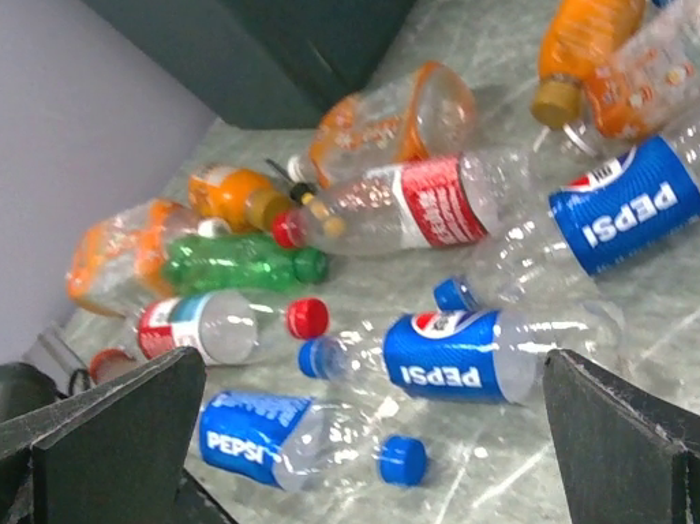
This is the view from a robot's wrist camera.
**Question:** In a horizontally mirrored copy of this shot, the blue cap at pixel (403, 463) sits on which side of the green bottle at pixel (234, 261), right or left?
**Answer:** left

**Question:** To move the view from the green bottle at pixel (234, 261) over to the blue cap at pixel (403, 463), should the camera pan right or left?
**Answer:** right

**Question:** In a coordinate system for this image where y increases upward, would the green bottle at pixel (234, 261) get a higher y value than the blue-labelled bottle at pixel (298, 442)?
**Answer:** yes

